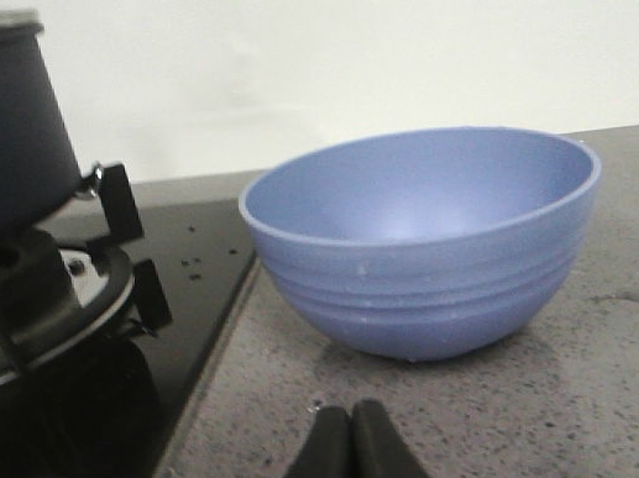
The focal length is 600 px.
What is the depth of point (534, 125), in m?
0.562
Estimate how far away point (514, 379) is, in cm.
24.3
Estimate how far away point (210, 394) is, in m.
0.262
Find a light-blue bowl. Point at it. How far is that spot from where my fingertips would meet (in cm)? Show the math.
Where the fingertips would meet: at (358, 447), depth ≈ 11.7 cm
Light-blue bowl: at (417, 246), depth ≈ 19.4 cm
Forward = object depth − fingertip depth = 19.4 − 11.7 = 7.7 cm
Right of the fingertips ≈ 1.9 cm
Down from the fingertips ≈ -4.4 cm
Total distance = √(forward² + right² + down²) = √(7.7² + 1.9² + (-4.4)²) = 9.1 cm
